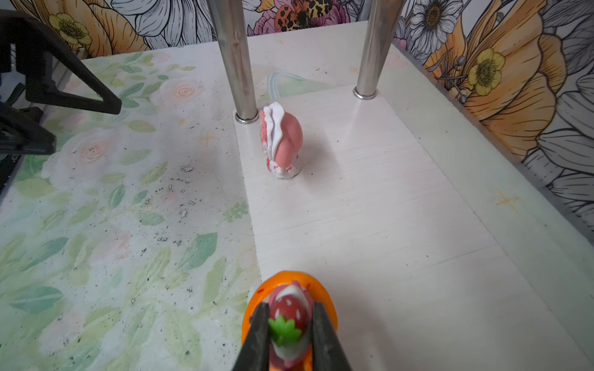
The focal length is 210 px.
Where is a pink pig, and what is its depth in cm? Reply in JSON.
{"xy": [281, 137], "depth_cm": 16.5}
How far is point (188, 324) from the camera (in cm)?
20.5
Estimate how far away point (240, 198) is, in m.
0.28
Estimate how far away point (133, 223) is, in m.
0.26
